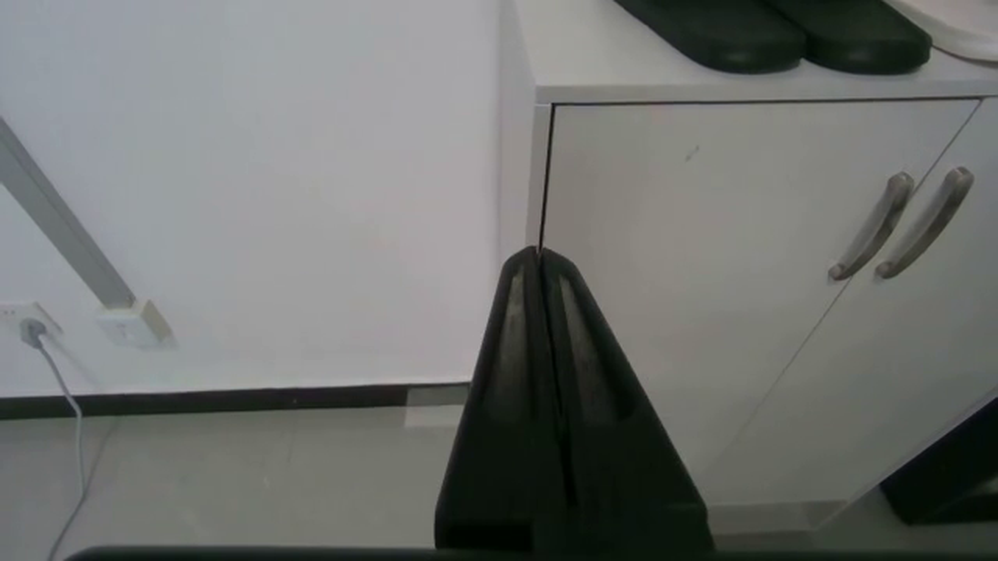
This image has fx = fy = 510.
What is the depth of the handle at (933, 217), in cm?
31.3
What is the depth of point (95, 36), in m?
0.464
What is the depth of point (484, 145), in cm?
55.7
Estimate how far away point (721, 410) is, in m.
0.487
